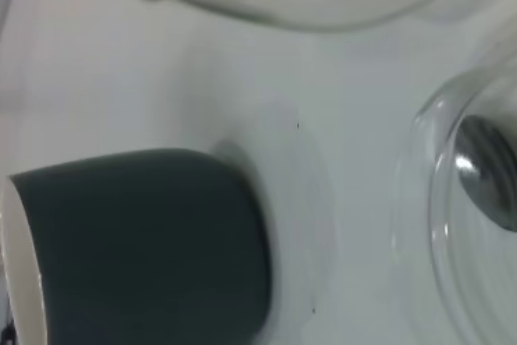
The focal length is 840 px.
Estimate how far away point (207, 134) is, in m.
0.372
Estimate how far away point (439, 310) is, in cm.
24.5
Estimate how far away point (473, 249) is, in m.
0.227
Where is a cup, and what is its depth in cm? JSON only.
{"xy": [138, 251], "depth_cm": 30.5}
